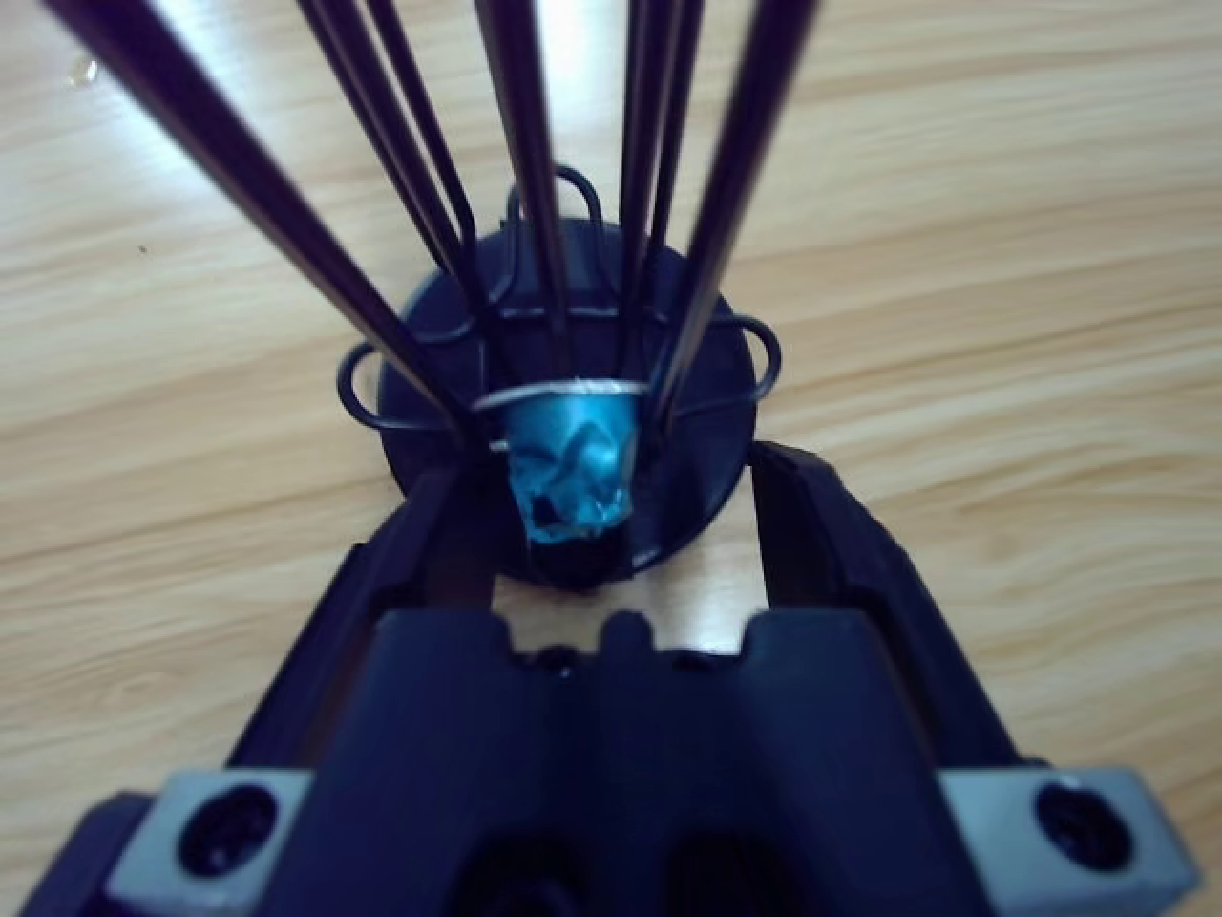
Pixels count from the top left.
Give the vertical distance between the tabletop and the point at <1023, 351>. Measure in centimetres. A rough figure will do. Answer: 0 centimetres
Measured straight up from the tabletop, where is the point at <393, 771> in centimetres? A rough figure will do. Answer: 12 centimetres
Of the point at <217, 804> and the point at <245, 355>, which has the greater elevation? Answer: the point at <217, 804>
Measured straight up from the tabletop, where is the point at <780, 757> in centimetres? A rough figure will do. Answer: 12 centimetres
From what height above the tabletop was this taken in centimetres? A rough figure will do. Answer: 17 centimetres
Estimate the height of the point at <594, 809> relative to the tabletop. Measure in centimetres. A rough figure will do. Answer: 12 centimetres
